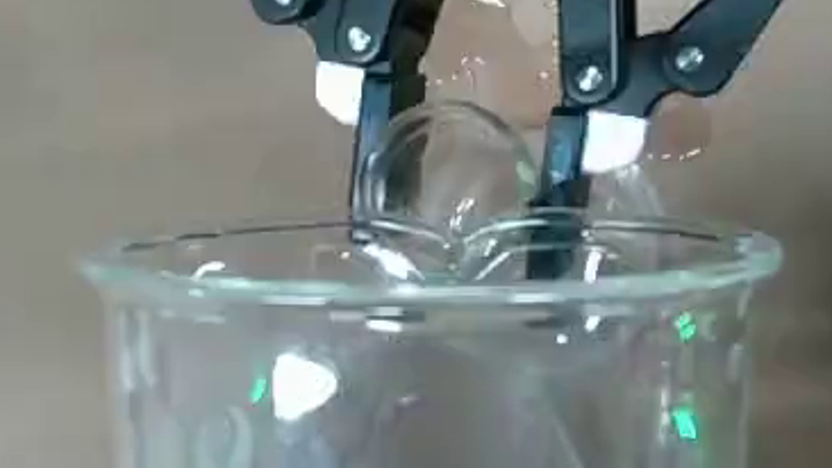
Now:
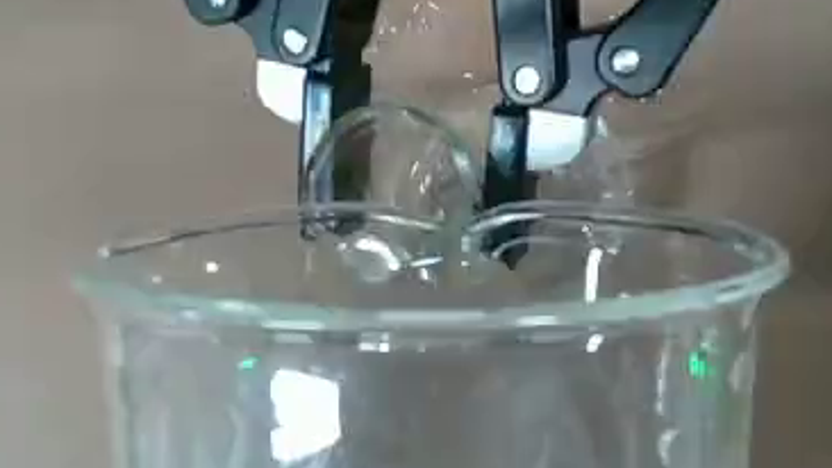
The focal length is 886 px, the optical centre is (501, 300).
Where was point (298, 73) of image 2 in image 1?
[358, 75]
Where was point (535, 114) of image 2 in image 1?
[594, 115]
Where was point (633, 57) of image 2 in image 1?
[696, 55]
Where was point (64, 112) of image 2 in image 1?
[106, 148]
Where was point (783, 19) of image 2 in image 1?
[818, 89]
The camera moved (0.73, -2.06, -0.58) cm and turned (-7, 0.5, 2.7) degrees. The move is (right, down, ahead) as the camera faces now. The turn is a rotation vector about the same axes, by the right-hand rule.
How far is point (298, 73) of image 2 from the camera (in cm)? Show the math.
In image 1: (358, 75)
Lens distortion: small
Without the rotation = (358, 75) rotated by (7, -0.5, -2.7) degrees = (331, -37)
Parallax in y = -37 - 73 = -110 px
Pixels from centre = -37 - 300 = -337 px
Depth = (focal length × move down - pixels from centre × move ahead) / parallax = (886 × (-2.06) - (-337) × (-0.58)) / (-110) = (-1825.16 - 195.46) / (-110) = -2020.62 / (-110) = 18.4 cm
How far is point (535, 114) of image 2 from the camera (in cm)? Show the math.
In image 1: (594, 115)
Lens distortion: small
Without the rotation = (594, 115) rotated by (7, -0.5, -2.7) degrees = (578, -5)
Parallax in y = -5 - 114 = -119 px
Pixels from centre = -5 - 300 = -305 px
Depth = (focal length × move down - pixels from centre × move ahead) / parallax = (886 × (-2.06) - (-305) × (-0.58)) / (-119) = (-1825.16 - 176.9) / (-119) = -2002.06 / (-119) = 16.8 cm
